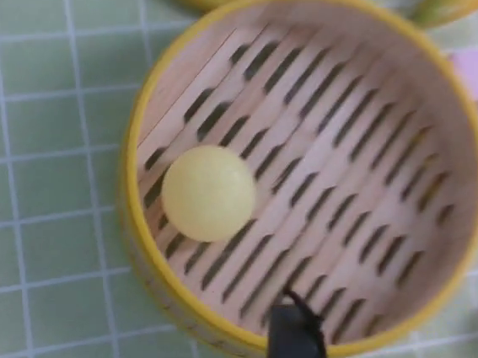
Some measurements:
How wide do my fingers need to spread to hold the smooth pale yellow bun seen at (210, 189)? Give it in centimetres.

~5.1cm

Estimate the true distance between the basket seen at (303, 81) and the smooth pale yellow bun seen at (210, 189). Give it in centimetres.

~11.5cm

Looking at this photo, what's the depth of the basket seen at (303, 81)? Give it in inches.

~18.9in

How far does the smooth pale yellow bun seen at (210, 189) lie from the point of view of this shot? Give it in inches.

~16.1in

